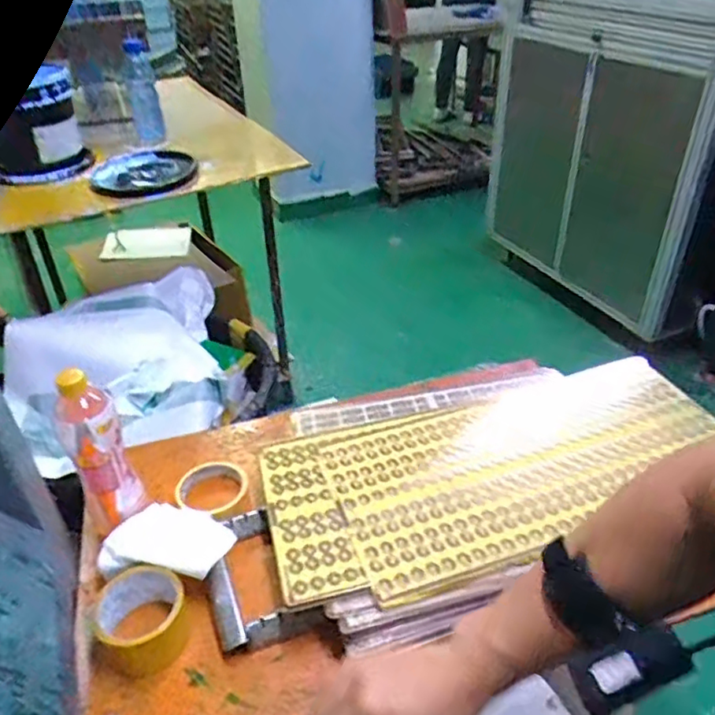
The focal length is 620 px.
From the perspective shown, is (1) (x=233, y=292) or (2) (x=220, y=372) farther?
(1) (x=233, y=292)

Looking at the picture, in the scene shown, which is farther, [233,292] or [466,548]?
[233,292]

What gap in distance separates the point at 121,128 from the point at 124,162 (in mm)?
222

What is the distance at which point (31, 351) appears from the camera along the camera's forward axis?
111.9 cm

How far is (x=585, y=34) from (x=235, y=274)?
149.4 centimetres

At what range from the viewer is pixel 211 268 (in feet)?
7.30

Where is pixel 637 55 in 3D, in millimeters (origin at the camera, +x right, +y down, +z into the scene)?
(895, -966, 1981)

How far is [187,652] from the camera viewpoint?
65.1 centimetres

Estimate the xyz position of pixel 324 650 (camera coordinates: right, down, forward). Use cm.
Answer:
(-3.5, 30.7, 65.1)

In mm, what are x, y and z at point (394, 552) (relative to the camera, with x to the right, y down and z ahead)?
(41, 211, 671)

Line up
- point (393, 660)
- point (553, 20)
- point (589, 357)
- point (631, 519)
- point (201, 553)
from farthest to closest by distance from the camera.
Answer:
point (589, 357)
point (553, 20)
point (201, 553)
point (393, 660)
point (631, 519)

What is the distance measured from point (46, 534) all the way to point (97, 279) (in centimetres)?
176.9

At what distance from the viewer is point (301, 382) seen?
6.789ft

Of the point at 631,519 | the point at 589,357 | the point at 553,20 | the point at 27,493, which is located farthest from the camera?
the point at 589,357

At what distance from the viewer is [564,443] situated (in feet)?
2.67

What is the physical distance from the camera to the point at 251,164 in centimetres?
154.8

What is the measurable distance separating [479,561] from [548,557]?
22.4cm

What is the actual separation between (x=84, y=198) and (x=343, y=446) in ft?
2.74

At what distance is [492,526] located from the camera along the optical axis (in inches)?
27.79

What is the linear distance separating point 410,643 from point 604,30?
2.16 metres

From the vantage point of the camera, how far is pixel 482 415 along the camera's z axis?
0.86 metres

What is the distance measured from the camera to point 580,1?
6.245 feet

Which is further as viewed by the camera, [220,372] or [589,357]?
[589,357]
